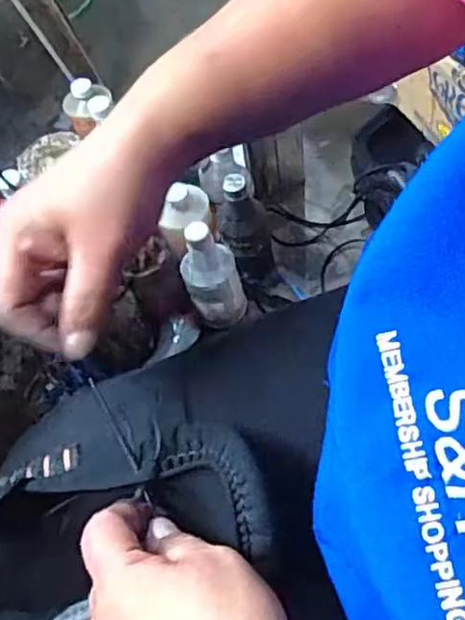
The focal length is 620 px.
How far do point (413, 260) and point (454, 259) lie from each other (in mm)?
13

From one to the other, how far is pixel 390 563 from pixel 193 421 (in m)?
0.174

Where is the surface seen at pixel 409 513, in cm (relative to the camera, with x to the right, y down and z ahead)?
(5.2, 5.8, 18.4)

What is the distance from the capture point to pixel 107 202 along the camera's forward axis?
0.296 m

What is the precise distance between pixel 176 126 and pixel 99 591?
0.668ft

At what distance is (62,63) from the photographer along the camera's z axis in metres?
0.973

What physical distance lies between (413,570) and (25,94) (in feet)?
3.903

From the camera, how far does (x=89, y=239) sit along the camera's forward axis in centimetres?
29.8

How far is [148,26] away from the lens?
1250mm

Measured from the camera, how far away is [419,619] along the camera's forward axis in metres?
0.174

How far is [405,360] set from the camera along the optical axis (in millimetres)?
199

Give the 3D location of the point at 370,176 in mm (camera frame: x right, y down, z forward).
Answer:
(181, -176, 781)

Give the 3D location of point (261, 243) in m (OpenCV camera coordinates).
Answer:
(0.042, -0.094, 0.833)

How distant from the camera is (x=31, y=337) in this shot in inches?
12.58

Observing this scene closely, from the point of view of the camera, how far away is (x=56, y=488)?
0.326 meters

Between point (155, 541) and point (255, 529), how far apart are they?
0.049m

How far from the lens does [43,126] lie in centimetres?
111.5
